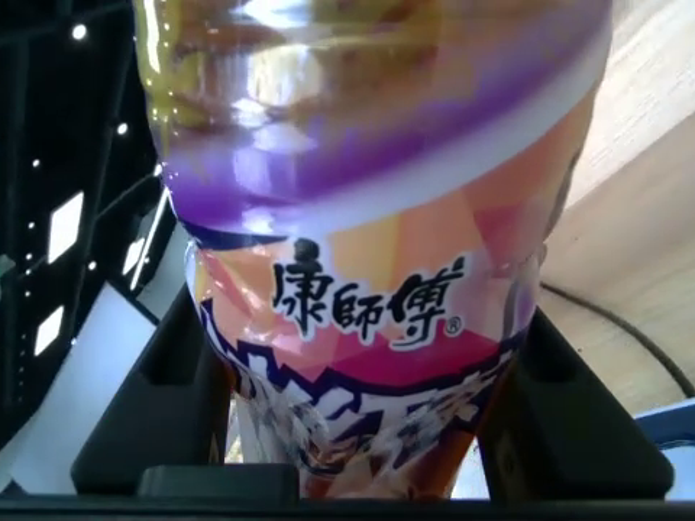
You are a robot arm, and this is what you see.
<question>Hey, which is nearer the camera, point (604,209) or point (183,363)?</question>
<answer>Point (183,363)</answer>
<question>Let me know the depth of point (601,236). Use inches.</question>
<answer>14.9 inches</answer>
<question>Can you tell how far point (694,138) is from the camera? Use inches.</question>
<answer>13.3 inches</answer>
<question>Estimate the true distance between point (678,219) and point (183,363). Use inches.</question>
<answer>13.2 inches</answer>
<question>How much distance separates the camera from point (601,245)? Use inches.</question>
<answer>14.7 inches</answer>
<question>Could you tell me how far apart point (694,138) and point (601,245) really are? Use inches.</question>
<answer>3.5 inches</answer>
<question>Depth to point (678,219), please. Use inches.</question>
<answer>12.5 inches</answer>
